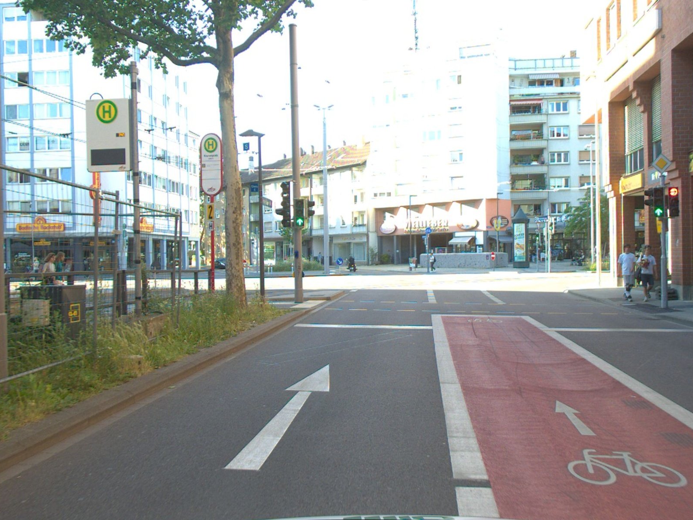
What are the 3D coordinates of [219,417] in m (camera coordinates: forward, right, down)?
(6.76, -1.22, 1.44)

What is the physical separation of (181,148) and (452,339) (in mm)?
70711

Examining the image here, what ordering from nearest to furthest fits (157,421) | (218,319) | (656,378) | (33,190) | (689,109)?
(157,421)
(656,378)
(218,319)
(689,109)
(33,190)

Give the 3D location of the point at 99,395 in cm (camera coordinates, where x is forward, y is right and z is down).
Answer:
(707, -247, 129)

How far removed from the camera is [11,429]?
18.5ft

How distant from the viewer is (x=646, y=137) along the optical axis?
25.8m

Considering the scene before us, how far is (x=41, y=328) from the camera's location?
7666 mm

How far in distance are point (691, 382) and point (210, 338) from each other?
7.00 m

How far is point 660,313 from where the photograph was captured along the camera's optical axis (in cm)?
1769

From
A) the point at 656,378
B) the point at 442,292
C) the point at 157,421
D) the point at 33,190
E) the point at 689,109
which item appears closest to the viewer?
the point at 157,421

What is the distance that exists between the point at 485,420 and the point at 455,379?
2.17 metres

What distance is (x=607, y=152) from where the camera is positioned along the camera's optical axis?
29405mm

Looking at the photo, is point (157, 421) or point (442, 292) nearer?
point (157, 421)

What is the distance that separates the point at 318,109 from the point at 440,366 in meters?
54.5

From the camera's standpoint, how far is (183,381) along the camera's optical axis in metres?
8.52

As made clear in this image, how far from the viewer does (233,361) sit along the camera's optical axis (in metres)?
10.1

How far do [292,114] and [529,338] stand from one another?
1192 cm

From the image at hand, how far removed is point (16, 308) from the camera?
7.39 m

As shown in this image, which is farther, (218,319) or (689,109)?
(689,109)

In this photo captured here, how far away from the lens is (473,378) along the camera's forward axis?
8.87 meters

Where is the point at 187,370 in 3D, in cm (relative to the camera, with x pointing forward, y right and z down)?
(892, -201, 134)

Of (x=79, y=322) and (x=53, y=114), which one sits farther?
(x=53, y=114)

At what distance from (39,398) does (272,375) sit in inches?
126
